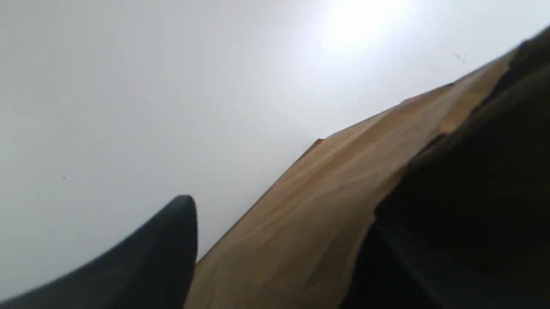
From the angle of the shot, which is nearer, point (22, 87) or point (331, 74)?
point (22, 87)

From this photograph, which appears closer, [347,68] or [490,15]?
[347,68]

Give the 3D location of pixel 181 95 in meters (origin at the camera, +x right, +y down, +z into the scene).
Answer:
(-0.087, -0.035, 0.379)

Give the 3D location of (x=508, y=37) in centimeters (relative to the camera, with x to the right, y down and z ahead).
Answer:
(34.3, -13.7, 56.3)

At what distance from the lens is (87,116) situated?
1.135ft

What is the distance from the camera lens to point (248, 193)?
1.213ft

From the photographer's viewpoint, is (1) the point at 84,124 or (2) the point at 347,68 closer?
(1) the point at 84,124

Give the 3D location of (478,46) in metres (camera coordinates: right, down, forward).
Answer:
(0.284, -0.117, 0.535)

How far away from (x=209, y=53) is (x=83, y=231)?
0.20m

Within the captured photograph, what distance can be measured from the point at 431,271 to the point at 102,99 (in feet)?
1.11

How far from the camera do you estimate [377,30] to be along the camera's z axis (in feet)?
1.60

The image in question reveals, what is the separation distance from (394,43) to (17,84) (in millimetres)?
411

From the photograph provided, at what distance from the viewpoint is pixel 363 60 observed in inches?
18.30

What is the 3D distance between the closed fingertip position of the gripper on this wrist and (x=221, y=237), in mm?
242

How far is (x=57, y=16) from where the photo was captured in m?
0.37

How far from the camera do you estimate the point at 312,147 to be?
40.4 cm

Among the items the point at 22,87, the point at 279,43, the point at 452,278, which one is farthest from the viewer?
the point at 279,43

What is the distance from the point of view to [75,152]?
0.33m

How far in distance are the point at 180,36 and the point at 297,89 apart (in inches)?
5.32

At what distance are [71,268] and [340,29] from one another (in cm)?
37.2

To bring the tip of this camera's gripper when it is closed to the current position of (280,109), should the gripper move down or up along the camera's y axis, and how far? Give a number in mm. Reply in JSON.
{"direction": "up", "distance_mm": 54}

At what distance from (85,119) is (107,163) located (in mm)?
45

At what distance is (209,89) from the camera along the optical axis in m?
0.39

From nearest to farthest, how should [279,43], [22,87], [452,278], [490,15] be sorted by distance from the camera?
1. [452,278]
2. [22,87]
3. [279,43]
4. [490,15]

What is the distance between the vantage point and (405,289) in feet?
0.27

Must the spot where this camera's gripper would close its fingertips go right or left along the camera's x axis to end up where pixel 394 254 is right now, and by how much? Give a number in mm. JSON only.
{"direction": "right", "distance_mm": 26}

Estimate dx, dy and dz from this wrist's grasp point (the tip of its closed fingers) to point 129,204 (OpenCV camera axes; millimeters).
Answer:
(-123, 32, 213)
